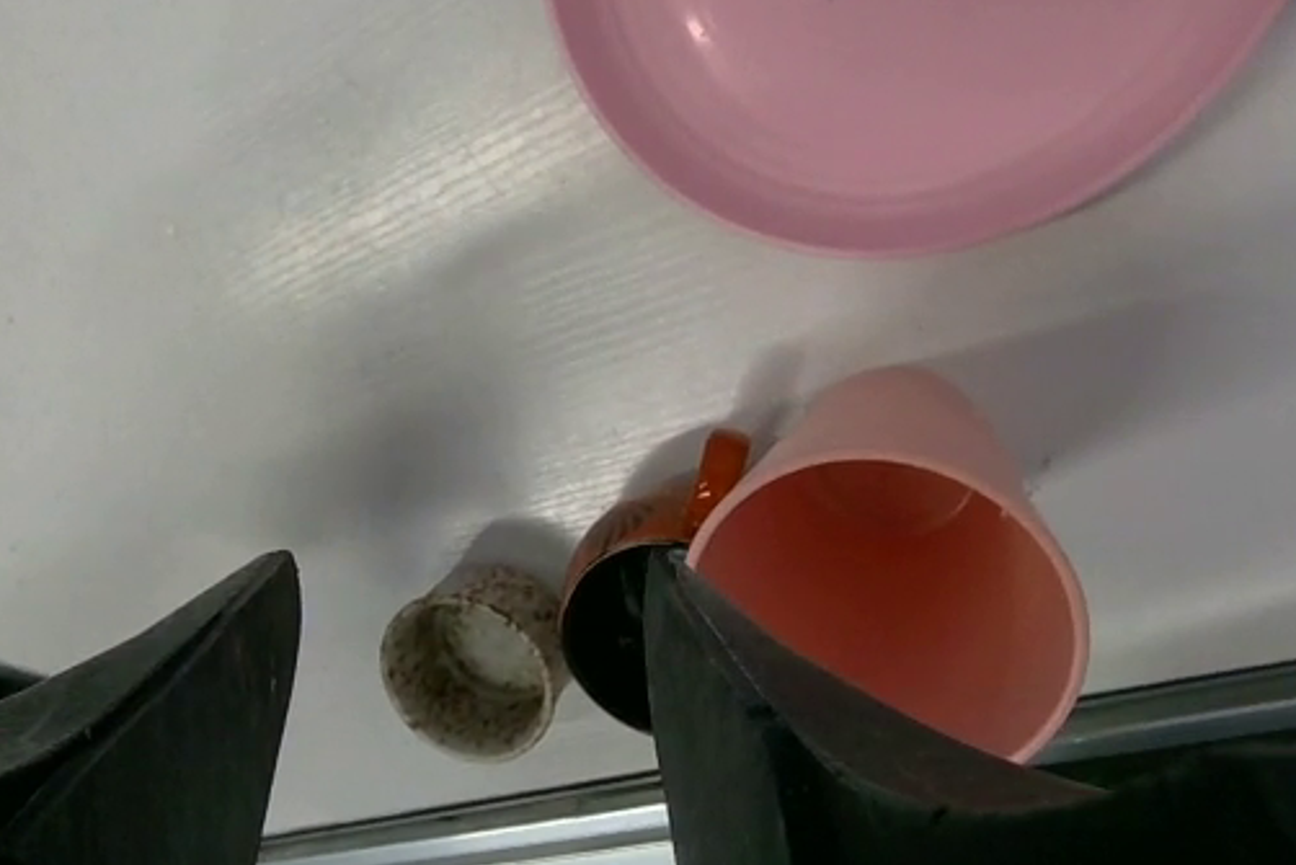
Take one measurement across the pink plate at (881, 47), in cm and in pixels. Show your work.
Real span ≈ 18.0 cm
Opposite edges: (566, 49), (1250, 49)
Span in pixels = 1250 − 566 = 684 px
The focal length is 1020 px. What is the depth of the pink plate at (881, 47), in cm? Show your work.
Distance = focal length × real span ÷ span in pixels = 1020 × 18.0 ÷ 684 = 26.8 cm
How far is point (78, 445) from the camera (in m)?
0.477
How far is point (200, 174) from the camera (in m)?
0.405
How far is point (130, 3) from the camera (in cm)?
39.3
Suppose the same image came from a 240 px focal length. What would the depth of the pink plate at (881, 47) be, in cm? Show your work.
Distance = focal length × real span ÷ span in pixels = 240 × 18.0 ÷ 684 = 6.3 cm
